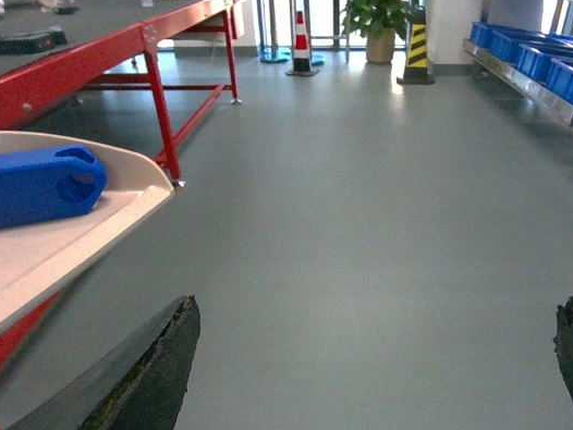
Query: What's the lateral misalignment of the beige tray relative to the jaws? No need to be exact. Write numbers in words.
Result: Twenty-one centimetres to the left
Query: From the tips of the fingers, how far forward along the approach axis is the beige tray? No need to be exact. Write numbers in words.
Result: Fourteen centimetres
